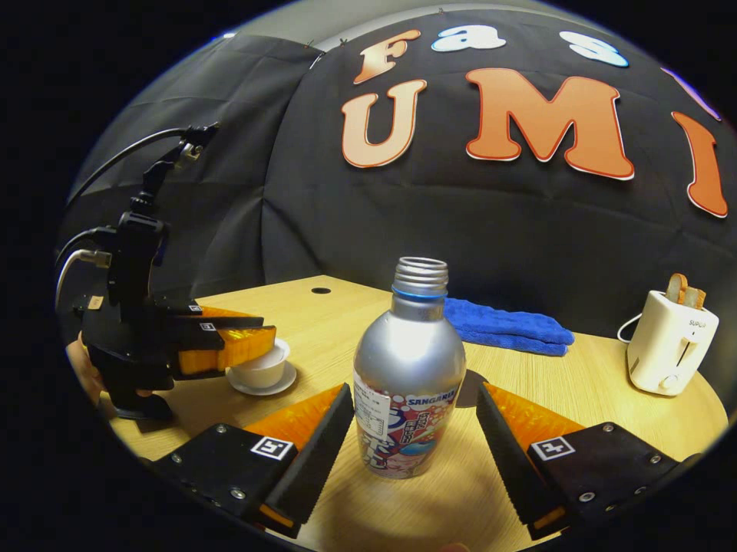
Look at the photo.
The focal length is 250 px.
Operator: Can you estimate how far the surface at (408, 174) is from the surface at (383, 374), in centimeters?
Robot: 47.2 cm.
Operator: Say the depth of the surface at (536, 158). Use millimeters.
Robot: 292 mm.
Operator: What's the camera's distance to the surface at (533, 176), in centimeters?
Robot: 30.7 cm.
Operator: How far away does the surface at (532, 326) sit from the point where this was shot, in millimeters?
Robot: 319 mm.
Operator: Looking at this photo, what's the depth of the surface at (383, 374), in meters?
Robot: 0.092 m.
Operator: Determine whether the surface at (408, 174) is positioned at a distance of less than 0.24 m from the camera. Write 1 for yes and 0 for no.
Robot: 0
